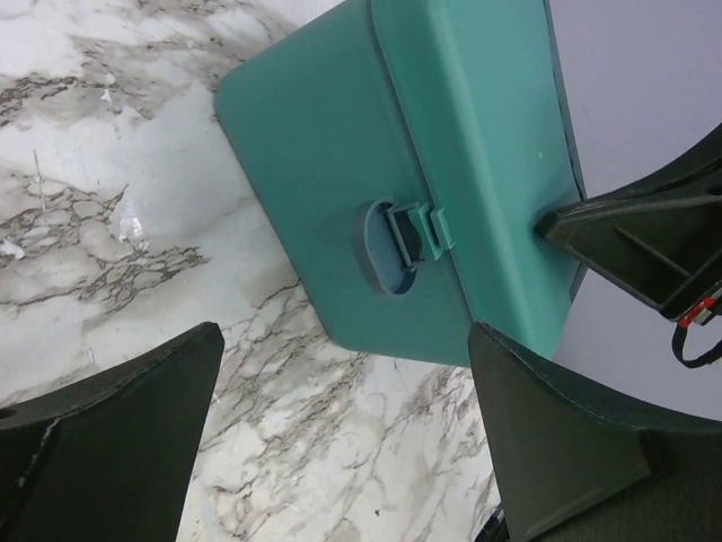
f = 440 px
For my depth test, please say which of the spot at pixel [495, 206] and the spot at pixel [395, 311] is the farther object.
[A] the spot at pixel [495, 206] [B] the spot at pixel [395, 311]
=> B
Give me the depth of the spot at pixel [68, 370].
[A] 40 cm [B] 20 cm
=> B
How far away does the spot at pixel [178, 509] sit from the point where this was shot?
[A] 8 cm [B] 5 cm [C] 17 cm [D] 12 cm
=> D
Distance of the spot at pixel [415, 38] from the lens?
[A] 17 cm [B] 36 cm
=> A
Estimate how far from the lens the spot at pixel [526, 198] is.
[A] 23 cm [B] 49 cm
=> A
For this image, determine the depth of the spot at pixel [558, 395].
[A] 9 cm [B] 5 cm
=> A
